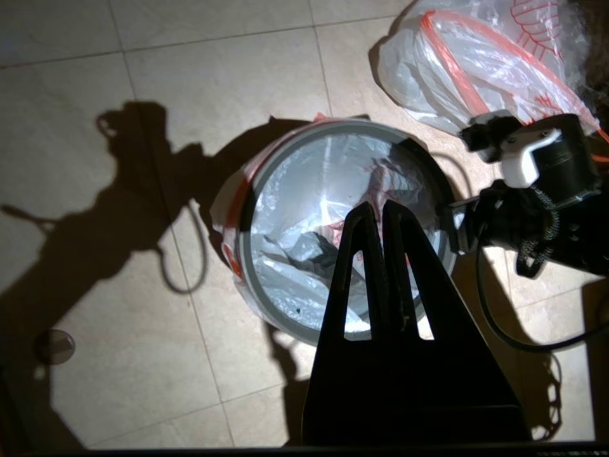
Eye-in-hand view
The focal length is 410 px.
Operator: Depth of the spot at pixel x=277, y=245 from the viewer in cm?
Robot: about 48 cm
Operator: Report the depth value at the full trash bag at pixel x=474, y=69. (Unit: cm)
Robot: about 60 cm
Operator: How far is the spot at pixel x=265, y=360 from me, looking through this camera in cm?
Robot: about 75 cm
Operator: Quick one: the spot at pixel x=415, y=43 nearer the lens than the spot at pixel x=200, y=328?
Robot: yes
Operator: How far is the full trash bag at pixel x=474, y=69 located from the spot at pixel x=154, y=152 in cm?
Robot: about 52 cm
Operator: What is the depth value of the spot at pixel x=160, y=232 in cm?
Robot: about 69 cm
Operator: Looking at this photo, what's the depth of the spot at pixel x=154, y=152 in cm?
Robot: about 68 cm
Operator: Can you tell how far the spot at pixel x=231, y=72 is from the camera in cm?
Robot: about 69 cm
